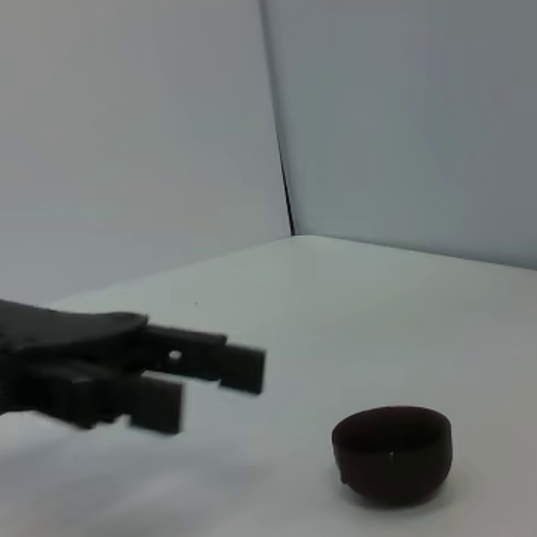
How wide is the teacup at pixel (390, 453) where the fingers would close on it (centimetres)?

Width-wise, the teacup at pixel (390, 453) comes in at 5.3 cm.

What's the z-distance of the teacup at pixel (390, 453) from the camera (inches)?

In this image, the depth of the teacup at pixel (390, 453) is roughly 15.9 in.

